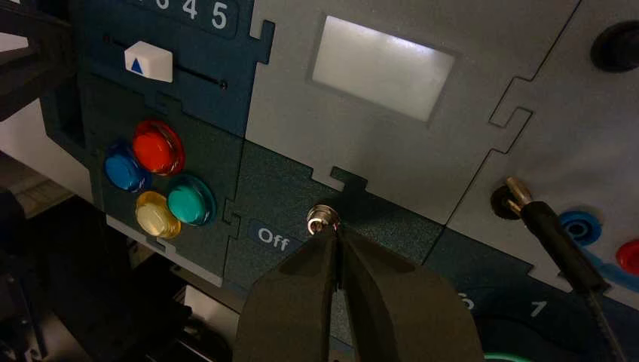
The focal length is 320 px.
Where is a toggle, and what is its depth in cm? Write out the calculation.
Pixel: (322, 219)
Edge pixels: (307, 221), (338, 215)
Size in pixels = √((338 − 307)² + (221 − 215)²) = 32 px
True size ≈ 1.5 cm
Depth = focal length × true size / size in pixels = 320 × 1.5 / 32 = 15.0 cm
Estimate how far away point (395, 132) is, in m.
0.126
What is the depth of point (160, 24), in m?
0.145
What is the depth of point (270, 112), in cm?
14.3
